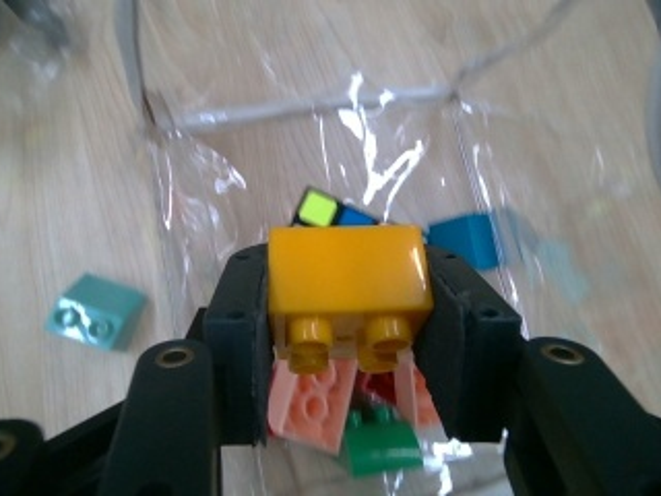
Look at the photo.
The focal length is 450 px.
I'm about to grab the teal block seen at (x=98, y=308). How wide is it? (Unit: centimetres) 4 cm.
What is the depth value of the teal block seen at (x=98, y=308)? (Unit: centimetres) 21 cm.
